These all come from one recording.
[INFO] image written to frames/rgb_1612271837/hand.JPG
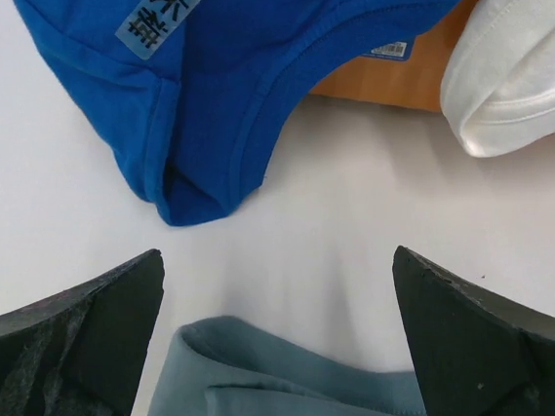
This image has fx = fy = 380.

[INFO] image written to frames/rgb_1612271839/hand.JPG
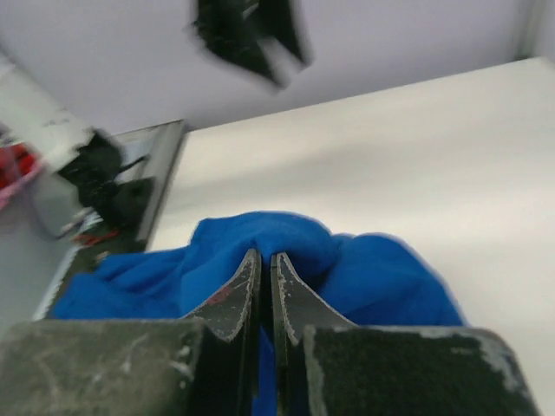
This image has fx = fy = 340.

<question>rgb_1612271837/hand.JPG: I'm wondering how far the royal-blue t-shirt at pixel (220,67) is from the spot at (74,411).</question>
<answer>14.3 centimetres</answer>
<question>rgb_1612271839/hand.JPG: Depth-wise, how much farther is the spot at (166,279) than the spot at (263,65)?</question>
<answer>12.6 centimetres</answer>
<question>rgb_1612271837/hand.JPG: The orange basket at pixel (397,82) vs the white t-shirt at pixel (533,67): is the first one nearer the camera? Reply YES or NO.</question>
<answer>NO</answer>
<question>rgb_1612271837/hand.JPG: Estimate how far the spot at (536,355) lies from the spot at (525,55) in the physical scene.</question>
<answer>14.6 centimetres</answer>
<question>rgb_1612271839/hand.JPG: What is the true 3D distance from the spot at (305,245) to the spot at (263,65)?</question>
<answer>22.0 centimetres</answer>
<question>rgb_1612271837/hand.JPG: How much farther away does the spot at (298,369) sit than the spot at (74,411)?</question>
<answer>11.1 centimetres</answer>
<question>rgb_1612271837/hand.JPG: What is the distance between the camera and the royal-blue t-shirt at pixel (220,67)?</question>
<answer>17.5 centimetres</answer>
